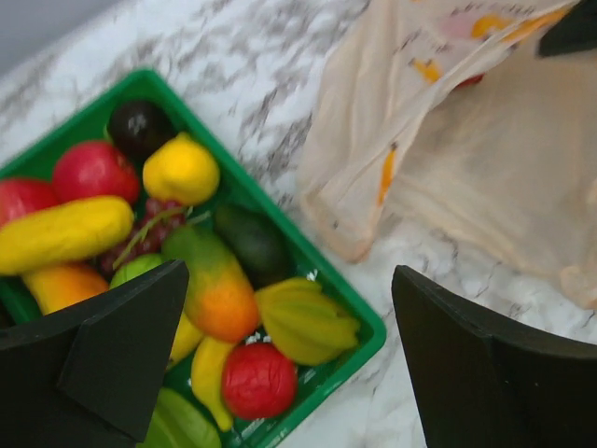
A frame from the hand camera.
(1) is the gripper right of the plastic bag seen at column 490, row 162
A: No
B: Yes
Solution: A
(2) Say how far the tool tip is from the red apple seen at column 91, row 170.
A: 16.8 in
B: 25.3 in
C: 7.4 in
D: 11.2 in
Solution: D
(3) distance from fingertips to the green tray seen at column 318, row 382?
A: 2.2 in
B: 15.8 in
C: 8.2 in
D: 4.2 in
Solution: C
(4) Along the approach axis only, how far from the fingertips to the plastic bag seen at column 490, row 162?
A: 13.6 in
B: 6.4 in
C: 9.3 in
D: 19.9 in
Solution: C
